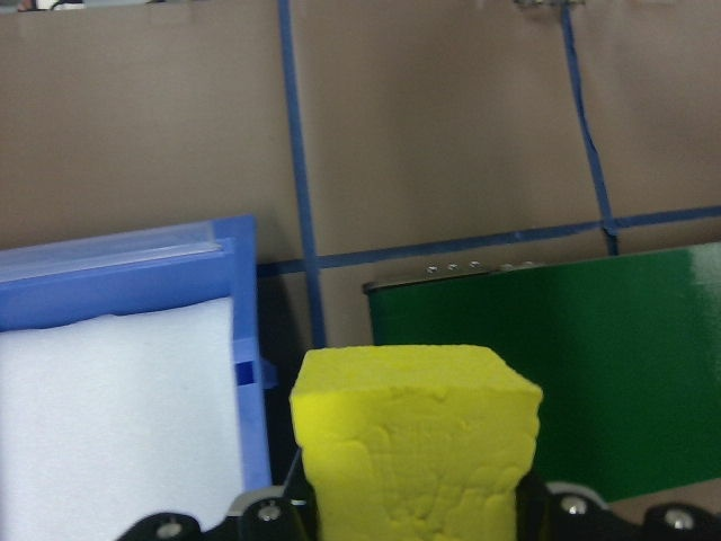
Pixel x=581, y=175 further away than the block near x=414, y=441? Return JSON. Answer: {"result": true}
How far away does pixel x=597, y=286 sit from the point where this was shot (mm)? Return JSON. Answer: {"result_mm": 325}
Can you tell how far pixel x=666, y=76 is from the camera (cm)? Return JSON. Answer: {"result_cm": 42.9}
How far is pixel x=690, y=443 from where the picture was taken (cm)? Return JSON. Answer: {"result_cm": 31.4}
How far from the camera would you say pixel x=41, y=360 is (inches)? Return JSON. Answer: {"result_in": 12.7}
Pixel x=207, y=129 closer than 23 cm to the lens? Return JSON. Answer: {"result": false}
